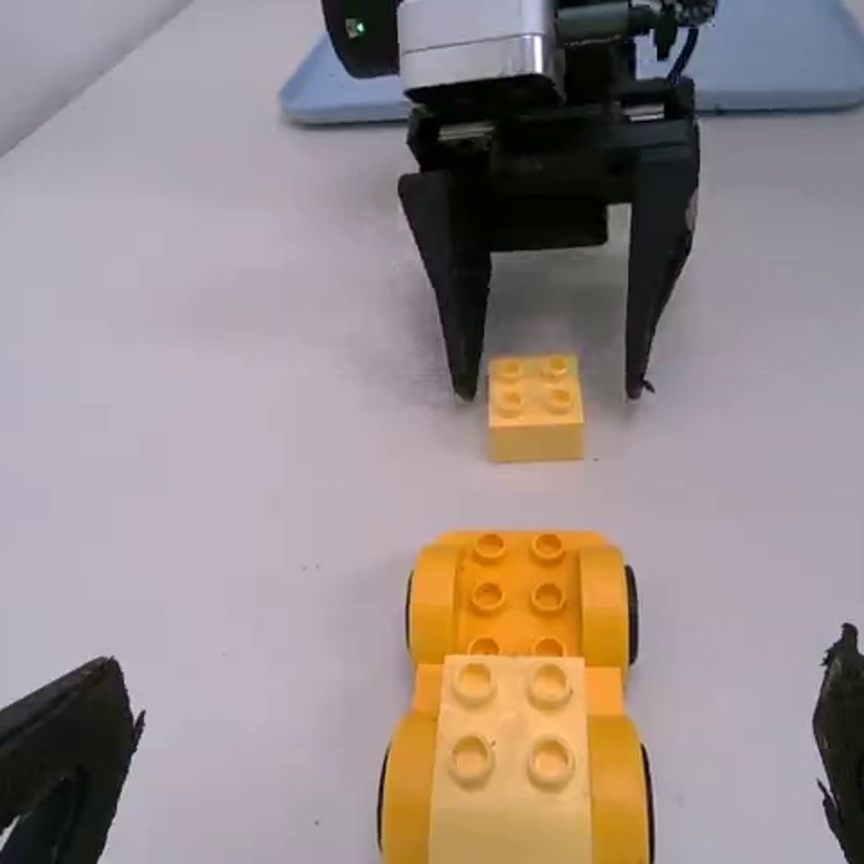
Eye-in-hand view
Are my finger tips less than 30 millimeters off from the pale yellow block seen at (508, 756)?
No.
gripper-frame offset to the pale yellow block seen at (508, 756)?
7 millimeters to the right; 51 millimeters down; 32 millimeters forward.
